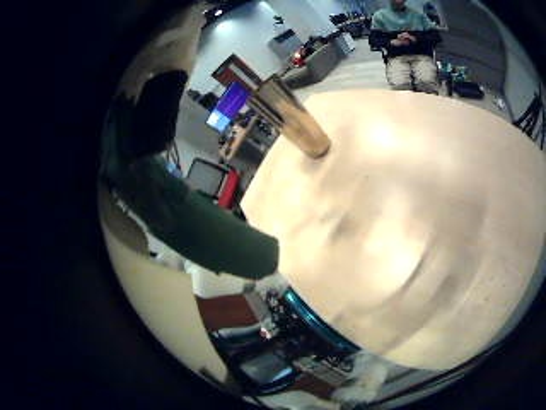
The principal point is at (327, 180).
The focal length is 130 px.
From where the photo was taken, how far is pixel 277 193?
0.491 m

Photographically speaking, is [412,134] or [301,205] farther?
[301,205]

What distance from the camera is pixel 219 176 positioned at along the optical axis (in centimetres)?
143.7

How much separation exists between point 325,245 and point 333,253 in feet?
0.108

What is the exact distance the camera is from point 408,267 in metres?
0.206

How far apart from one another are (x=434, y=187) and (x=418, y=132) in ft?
0.541

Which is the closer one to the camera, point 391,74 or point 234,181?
point 391,74

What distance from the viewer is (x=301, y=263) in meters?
0.327

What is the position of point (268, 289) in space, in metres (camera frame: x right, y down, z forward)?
(-0.214, 0.397, 0.348)

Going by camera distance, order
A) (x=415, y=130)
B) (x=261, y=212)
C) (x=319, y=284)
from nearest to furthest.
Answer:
(x=319, y=284), (x=415, y=130), (x=261, y=212)

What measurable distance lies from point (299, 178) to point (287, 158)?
0.479 ft

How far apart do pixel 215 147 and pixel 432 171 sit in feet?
8.710

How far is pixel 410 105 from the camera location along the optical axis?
13.56 inches

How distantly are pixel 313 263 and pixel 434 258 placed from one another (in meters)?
0.296

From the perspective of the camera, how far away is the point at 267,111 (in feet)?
0.889

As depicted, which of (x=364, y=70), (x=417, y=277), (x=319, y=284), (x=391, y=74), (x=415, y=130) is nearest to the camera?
(x=417, y=277)

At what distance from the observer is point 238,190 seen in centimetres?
135.6

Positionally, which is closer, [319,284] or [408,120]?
[319,284]

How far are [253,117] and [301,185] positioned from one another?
1124mm

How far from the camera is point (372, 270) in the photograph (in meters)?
0.239

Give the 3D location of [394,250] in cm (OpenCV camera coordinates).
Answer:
(14.6, 15.1, 23.5)

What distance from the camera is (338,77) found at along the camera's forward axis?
1986 mm

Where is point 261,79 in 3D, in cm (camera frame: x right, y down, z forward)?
(-187.8, -289.5, 279.4)
